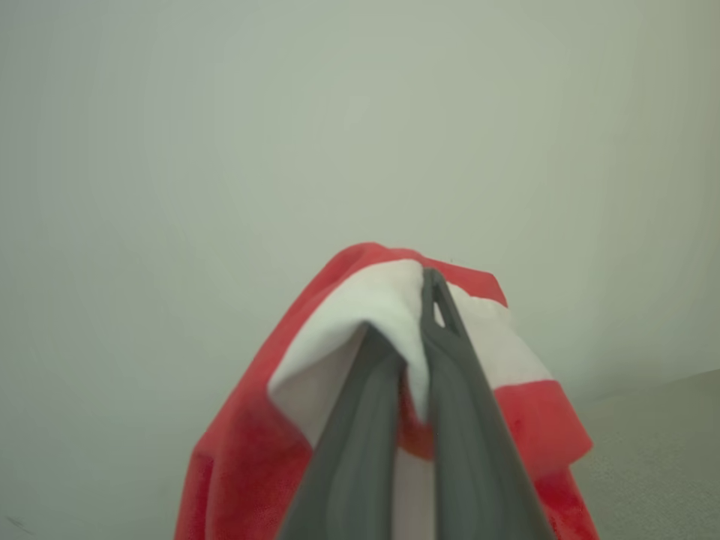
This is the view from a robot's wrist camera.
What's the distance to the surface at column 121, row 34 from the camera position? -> 41.2 centimetres from the camera.
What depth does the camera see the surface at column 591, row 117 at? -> Depth: 53.3 centimetres.
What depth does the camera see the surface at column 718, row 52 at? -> 55.4 centimetres, roughly.
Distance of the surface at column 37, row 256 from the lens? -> About 43.5 centimetres from the camera.
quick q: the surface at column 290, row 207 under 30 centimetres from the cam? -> No
